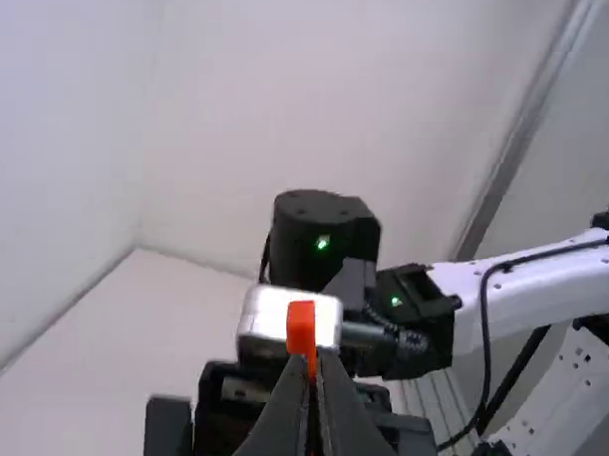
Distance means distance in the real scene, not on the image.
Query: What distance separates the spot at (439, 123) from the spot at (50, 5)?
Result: 27.8 in
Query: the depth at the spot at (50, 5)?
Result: 20.2 in
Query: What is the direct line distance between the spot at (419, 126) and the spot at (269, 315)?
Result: 30.7 in
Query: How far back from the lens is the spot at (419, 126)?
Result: 33.2 in
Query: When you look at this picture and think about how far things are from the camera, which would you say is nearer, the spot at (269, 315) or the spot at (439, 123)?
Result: The spot at (269, 315)
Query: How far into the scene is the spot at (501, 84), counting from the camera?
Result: 31.3 in
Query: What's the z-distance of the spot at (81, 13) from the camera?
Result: 22.4 in
